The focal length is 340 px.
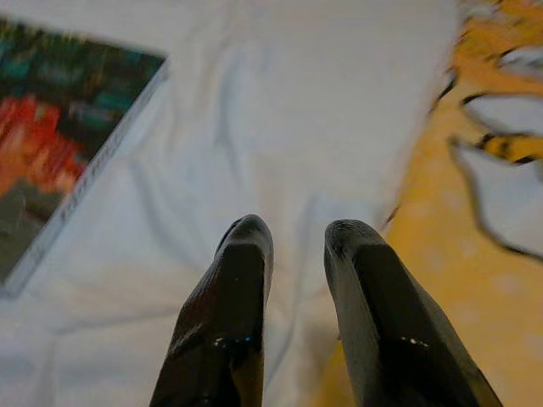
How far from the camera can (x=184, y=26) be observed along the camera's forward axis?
359mm

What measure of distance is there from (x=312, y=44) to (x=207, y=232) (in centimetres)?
29.0

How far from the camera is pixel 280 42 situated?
0.37 m

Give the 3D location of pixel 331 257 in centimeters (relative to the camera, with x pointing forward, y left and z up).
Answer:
(10.1, -1.7, -1.7)

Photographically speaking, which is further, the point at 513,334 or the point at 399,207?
the point at 399,207

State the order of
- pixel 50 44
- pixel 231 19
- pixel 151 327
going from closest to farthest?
pixel 151 327, pixel 50 44, pixel 231 19

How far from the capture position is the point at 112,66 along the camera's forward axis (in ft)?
0.88

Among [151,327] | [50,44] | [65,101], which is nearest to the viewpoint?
[151,327]

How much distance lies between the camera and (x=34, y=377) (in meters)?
0.13

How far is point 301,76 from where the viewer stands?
0.31 metres

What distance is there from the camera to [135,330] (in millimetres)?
143

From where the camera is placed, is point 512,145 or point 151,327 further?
point 512,145

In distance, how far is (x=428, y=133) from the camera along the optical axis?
0.26m

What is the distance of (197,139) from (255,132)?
41mm

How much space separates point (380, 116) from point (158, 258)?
20.7cm

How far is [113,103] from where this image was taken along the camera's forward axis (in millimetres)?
235

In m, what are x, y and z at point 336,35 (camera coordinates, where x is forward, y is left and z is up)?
(0.414, -0.078, 0.200)

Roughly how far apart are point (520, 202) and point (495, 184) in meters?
0.02

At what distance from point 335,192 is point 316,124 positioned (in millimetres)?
74

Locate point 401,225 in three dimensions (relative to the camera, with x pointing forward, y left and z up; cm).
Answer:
(18.7, -7.1, -1.4)

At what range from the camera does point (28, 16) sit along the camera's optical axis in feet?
1.02

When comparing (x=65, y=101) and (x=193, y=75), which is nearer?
(x=65, y=101)
